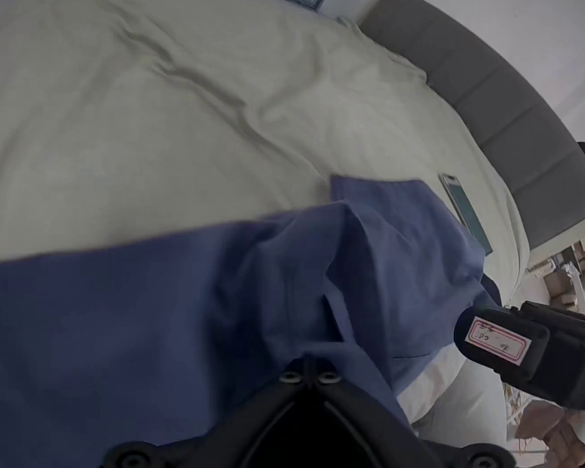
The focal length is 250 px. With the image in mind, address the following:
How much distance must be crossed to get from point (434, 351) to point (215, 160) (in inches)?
8.66

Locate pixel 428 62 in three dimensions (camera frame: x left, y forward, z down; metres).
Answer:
(-0.445, 0.646, -0.587)

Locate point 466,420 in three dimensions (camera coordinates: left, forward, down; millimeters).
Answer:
(-202, 194, 218)

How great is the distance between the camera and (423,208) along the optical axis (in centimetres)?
22.5

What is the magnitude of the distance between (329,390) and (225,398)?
7.2 cm

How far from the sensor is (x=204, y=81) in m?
0.204

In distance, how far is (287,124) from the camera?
238mm

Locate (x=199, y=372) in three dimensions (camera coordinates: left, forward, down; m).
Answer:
(0.050, 0.114, 0.072)

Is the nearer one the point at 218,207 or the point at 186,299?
the point at 186,299

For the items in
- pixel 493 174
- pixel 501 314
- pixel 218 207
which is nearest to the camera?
pixel 501 314

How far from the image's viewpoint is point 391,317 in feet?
0.513

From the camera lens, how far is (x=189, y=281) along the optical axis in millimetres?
128

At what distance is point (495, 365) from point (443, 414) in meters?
0.188

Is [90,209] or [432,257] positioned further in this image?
[432,257]

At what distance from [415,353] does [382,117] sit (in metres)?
0.364

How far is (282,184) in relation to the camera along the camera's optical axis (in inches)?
7.92

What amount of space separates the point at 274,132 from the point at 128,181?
5.30 inches

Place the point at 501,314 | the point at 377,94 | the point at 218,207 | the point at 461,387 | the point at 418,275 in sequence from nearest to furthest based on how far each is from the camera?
the point at 501,314
the point at 218,207
the point at 418,275
the point at 461,387
the point at 377,94

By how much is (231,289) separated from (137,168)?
0.343 ft

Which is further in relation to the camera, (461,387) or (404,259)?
(461,387)

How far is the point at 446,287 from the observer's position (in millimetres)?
190

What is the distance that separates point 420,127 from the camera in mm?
447

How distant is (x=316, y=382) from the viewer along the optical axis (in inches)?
3.14
